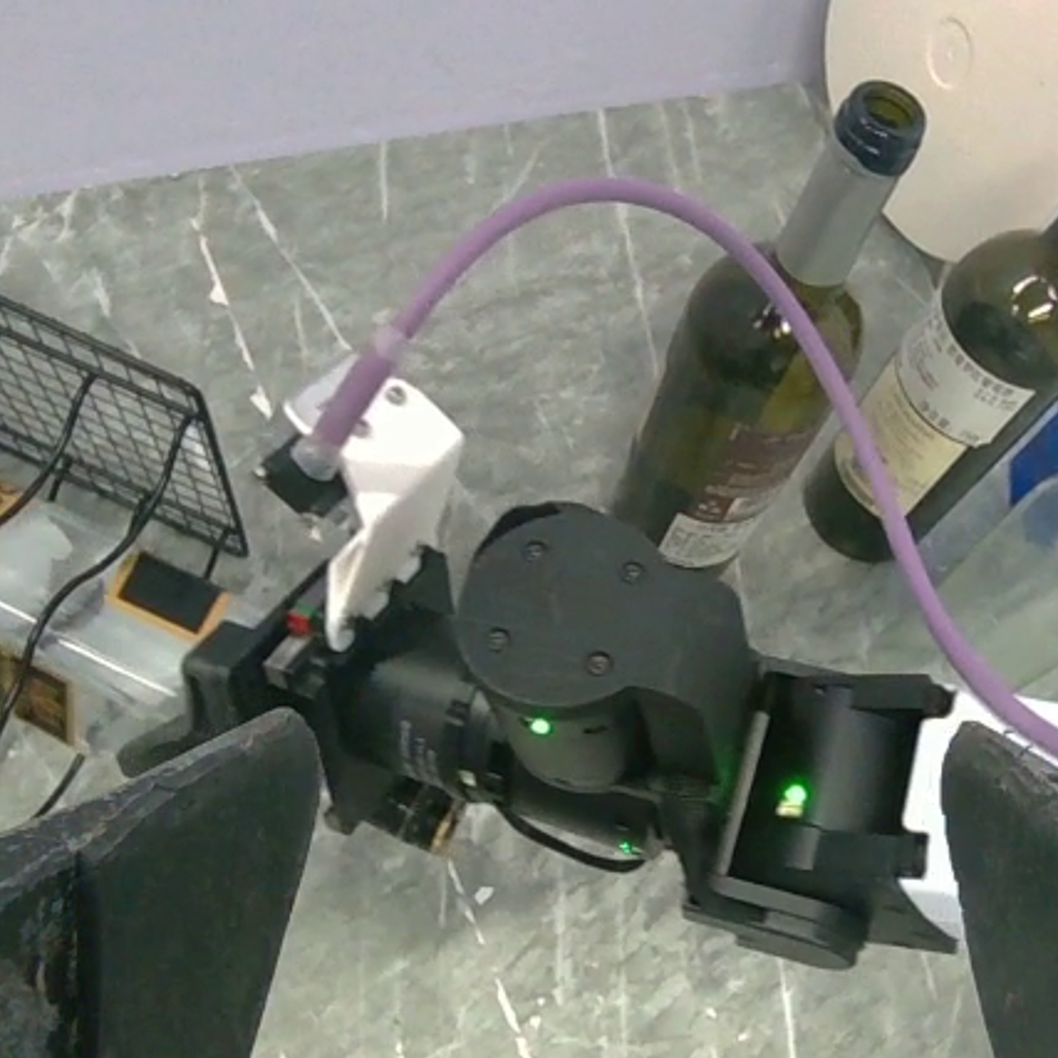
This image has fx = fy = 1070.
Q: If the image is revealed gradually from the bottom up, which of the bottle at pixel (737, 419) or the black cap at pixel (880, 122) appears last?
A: the black cap
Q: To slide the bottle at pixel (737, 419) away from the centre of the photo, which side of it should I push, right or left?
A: left
